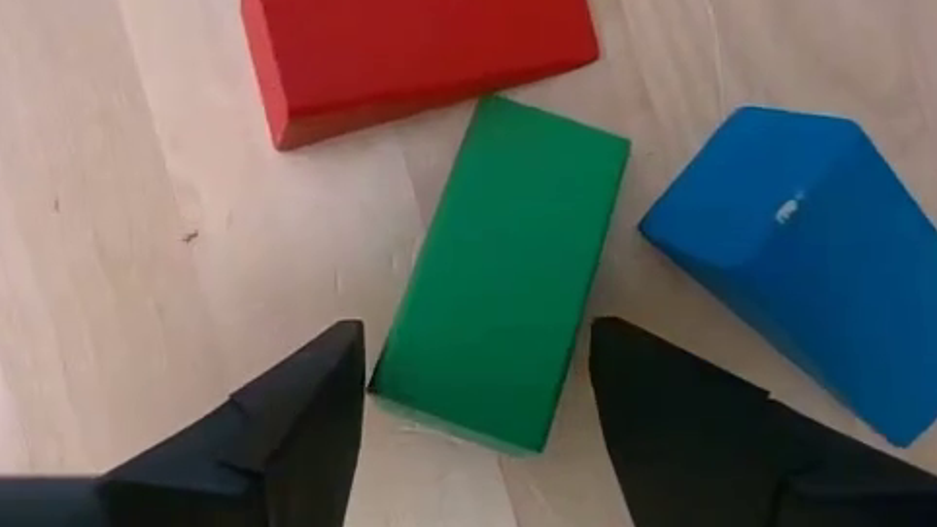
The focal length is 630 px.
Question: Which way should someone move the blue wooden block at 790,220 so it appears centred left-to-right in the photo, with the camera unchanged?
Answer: left

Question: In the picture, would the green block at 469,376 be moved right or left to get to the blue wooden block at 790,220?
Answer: right

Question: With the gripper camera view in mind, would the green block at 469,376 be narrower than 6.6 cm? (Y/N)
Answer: Y.

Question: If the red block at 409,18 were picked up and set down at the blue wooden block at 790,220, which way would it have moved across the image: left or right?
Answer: right

